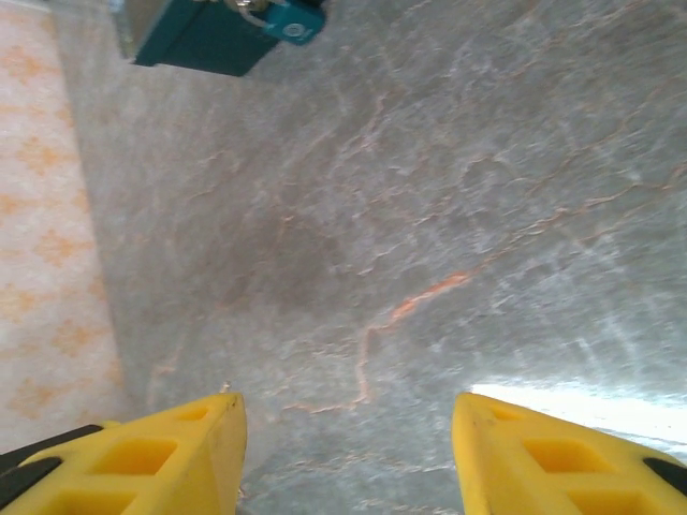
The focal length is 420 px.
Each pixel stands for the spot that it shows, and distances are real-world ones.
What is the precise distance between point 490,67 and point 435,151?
1.63 inches

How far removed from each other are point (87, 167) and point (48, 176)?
0.13 metres

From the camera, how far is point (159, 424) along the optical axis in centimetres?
7.4

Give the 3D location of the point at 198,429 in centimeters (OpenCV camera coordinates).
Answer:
(-2.6, 3.1, 7.2)

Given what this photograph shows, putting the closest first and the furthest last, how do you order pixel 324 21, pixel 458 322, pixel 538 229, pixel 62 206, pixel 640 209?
1. pixel 640 209
2. pixel 538 229
3. pixel 458 322
4. pixel 324 21
5. pixel 62 206

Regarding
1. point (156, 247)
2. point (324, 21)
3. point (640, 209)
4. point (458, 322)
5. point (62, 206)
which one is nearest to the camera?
point (640, 209)

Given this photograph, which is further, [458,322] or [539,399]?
[458,322]

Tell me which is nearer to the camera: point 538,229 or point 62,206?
point 538,229

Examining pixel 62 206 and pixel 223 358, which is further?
pixel 62 206

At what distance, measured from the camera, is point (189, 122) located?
1.156 feet

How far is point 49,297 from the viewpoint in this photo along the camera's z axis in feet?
2.06

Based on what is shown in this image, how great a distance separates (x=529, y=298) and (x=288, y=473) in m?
0.24

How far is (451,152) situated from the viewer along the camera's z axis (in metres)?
0.19

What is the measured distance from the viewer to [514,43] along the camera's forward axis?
16.2 centimetres

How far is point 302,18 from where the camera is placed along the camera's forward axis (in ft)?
0.72

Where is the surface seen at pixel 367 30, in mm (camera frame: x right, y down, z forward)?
(10, -113, 210)

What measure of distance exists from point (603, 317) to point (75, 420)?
0.74m

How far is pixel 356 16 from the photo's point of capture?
21.4cm

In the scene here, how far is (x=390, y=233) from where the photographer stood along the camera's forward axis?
21.9 centimetres

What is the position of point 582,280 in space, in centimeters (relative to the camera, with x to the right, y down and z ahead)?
(8.8, 1.0, 15.7)

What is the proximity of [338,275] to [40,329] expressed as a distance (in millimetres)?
590

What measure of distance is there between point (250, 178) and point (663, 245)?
0.24m

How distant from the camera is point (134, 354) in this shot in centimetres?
54.0
